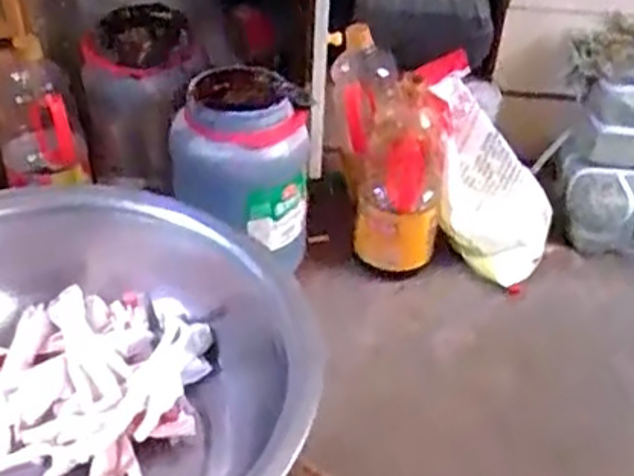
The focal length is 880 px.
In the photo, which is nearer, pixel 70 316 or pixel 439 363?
pixel 70 316

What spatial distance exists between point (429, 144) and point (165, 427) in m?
0.571

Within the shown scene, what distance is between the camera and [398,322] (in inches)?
46.33

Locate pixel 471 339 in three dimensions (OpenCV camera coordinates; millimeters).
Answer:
(201, 131, 1149)

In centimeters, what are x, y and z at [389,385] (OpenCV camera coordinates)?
(9.2, 18.6, 113.1)

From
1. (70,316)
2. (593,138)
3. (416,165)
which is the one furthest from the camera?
(593,138)

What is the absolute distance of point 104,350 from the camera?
66.0 cm

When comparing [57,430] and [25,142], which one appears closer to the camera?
[57,430]

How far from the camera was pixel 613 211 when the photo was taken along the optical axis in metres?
1.216

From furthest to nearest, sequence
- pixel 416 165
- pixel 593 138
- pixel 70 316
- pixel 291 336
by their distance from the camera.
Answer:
pixel 593 138, pixel 416 165, pixel 70 316, pixel 291 336

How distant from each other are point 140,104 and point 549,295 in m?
0.624

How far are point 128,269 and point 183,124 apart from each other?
0.384m

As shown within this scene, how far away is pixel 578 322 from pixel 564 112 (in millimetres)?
333

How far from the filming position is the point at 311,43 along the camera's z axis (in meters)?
1.046

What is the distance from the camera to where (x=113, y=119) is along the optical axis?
1250mm

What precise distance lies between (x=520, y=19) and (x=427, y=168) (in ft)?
1.045

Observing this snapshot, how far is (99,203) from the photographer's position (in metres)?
0.698

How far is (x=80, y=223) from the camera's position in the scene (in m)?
0.701

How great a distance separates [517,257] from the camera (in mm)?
1161

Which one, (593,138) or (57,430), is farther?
(593,138)

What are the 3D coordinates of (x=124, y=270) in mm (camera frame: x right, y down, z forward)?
(-160, 27, 736)

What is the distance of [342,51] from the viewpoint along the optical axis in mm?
1153

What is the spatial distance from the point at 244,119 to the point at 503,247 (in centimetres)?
38.7
